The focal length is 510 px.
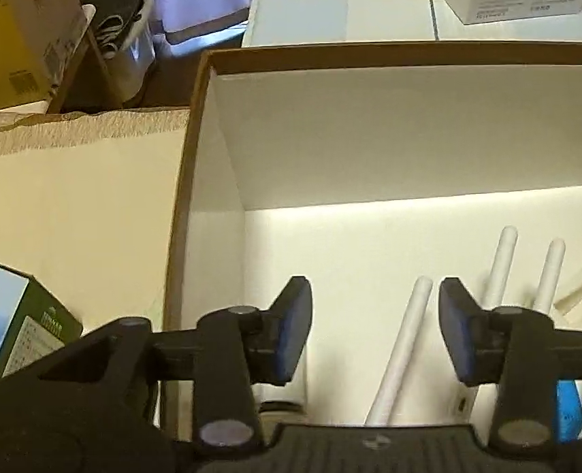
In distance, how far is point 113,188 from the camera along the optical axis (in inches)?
26.34

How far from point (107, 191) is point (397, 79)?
546mm

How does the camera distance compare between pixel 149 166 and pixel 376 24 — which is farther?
pixel 149 166

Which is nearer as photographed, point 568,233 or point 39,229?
point 568,233

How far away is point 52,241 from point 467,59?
0.596 metres

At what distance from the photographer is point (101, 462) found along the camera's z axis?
0.059 metres

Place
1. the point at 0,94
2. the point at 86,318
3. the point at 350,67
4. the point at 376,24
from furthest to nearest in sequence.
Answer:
the point at 0,94, the point at 86,318, the point at 376,24, the point at 350,67

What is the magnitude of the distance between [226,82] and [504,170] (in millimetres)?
165

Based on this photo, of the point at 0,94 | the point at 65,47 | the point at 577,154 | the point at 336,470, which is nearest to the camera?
the point at 336,470

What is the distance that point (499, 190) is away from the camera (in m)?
0.287

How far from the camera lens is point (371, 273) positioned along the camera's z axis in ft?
0.897

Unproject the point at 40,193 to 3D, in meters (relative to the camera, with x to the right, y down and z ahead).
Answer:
(-0.369, -0.050, 0.679)

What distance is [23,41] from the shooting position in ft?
2.442

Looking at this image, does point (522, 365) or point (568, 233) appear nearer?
point (522, 365)

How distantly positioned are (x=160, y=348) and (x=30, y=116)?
830mm

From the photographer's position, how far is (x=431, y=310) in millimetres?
259

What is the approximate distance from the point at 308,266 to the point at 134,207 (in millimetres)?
432

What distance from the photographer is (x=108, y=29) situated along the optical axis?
1.156 m

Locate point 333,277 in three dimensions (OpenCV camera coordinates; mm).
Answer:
(22, 22, 274)

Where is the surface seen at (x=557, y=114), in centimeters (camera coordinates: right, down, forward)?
(13.6, -6.1, 22.9)

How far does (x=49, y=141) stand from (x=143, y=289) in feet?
1.060

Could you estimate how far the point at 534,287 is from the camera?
0.258 m

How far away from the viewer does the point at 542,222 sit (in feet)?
0.912
